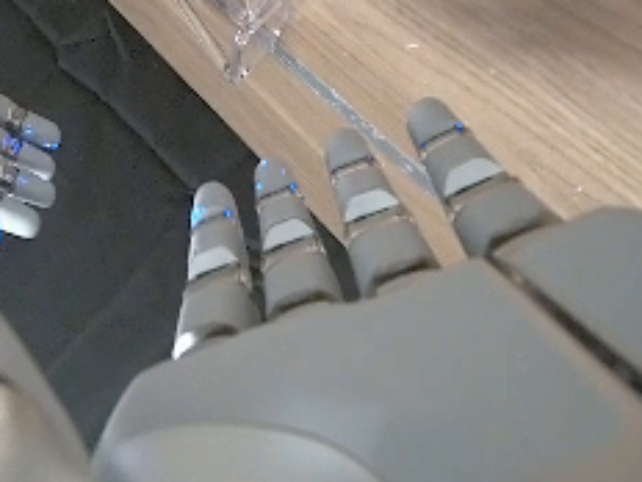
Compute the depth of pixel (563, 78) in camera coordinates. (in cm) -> It's 21.7 cm away.
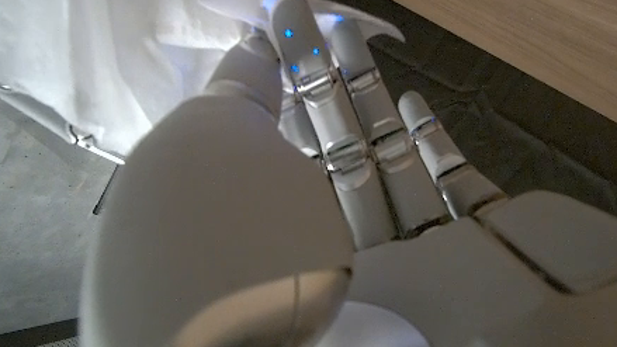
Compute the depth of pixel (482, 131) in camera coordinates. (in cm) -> It's 46.2 cm away.
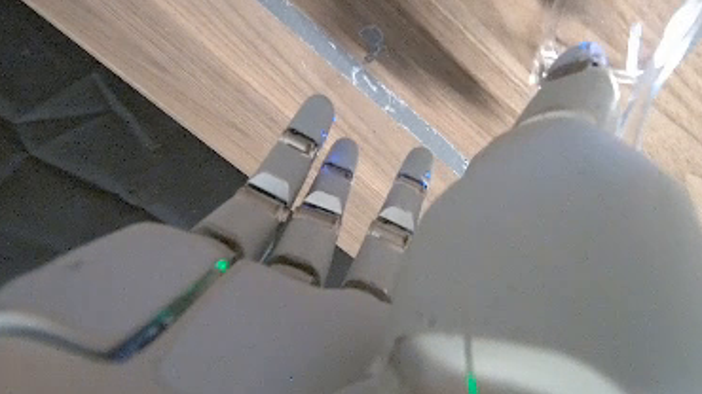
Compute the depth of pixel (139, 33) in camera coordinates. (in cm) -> It's 34.5 cm away.
